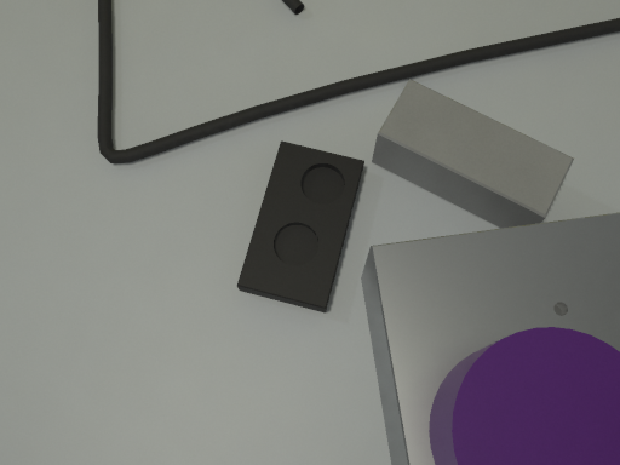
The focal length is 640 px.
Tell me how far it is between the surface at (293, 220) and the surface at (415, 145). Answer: 0.054 m
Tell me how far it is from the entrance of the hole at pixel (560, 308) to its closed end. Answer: 0.006 m
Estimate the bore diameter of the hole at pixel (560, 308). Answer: 0.004 m
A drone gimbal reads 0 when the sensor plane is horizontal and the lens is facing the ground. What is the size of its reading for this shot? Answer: 17 deg
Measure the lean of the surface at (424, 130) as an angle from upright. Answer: 90 deg
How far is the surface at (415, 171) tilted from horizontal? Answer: 90 deg
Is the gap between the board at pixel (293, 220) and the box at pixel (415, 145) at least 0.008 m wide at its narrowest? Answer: no
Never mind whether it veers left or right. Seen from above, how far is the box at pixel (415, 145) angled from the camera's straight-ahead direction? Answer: 59 deg
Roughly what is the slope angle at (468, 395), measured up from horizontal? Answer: 0 deg
